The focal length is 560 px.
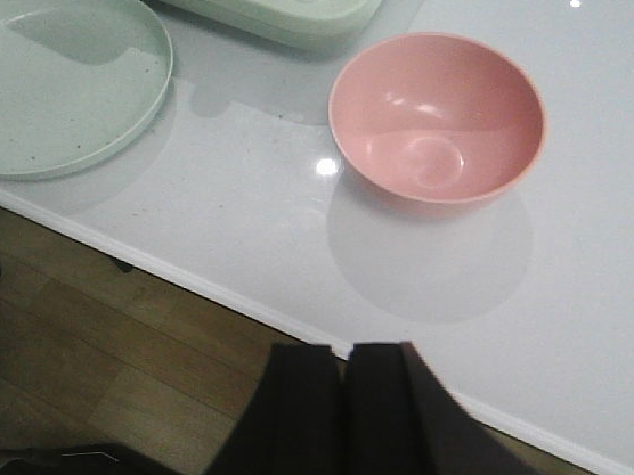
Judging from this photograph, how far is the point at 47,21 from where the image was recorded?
45.7cm

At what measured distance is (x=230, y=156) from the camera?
0.403 meters

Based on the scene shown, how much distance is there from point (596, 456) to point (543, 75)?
11.04 inches

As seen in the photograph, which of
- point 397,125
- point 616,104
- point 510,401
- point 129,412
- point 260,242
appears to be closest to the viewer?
point 510,401

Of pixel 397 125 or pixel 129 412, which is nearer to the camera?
pixel 397 125

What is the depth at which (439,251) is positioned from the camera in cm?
37.0

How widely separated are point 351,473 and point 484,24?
18.14 inches

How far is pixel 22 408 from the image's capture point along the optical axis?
1.091 m

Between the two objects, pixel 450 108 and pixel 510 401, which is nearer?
pixel 510 401

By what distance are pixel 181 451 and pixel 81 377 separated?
0.822 feet

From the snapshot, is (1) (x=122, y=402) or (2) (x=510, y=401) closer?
(2) (x=510, y=401)

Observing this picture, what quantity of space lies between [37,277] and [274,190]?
1.000 m

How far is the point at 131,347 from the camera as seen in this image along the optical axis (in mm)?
1138

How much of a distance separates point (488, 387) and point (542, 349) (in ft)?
0.139

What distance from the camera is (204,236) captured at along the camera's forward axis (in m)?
0.375

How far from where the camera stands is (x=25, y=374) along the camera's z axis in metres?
1.120

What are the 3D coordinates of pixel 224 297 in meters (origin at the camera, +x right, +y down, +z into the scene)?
(-0.059, 0.038, 0.356)

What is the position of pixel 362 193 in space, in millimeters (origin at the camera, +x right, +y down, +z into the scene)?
(32, -31, 391)

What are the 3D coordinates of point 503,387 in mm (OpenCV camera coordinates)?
(109, 88, 329)

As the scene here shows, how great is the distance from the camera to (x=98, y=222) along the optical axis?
37.9 cm

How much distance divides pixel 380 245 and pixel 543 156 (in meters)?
0.140

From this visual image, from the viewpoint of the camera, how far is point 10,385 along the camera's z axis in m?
1.110

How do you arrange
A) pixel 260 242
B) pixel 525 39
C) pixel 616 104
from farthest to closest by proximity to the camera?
pixel 525 39 > pixel 616 104 > pixel 260 242
